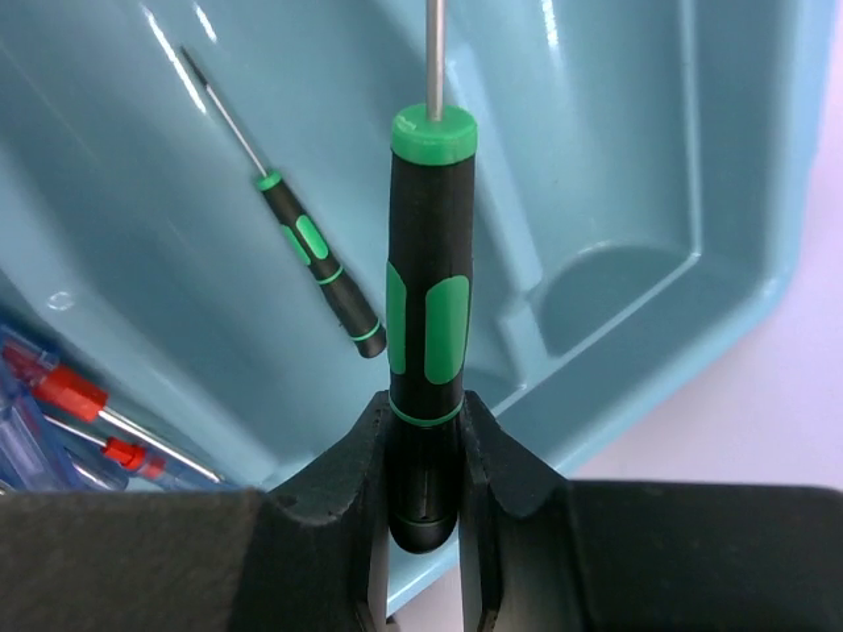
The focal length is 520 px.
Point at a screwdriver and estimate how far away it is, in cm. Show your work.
Pixel: (356, 315)
Endpoints: (195, 62), (380, 353)
Span in pixels = √((380 − 195)² + (353 − 62)²) = 345 px
Actual span ≈ 14.0 cm
Distance = focal length × actual span ÷ span in pixels = 520 × 14.0 ÷ 345 = 21.1 cm
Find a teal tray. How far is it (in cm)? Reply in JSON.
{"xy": [648, 125], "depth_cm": 23.3}
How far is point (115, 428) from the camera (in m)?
0.207
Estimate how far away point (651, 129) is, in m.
0.234
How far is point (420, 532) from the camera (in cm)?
11.7
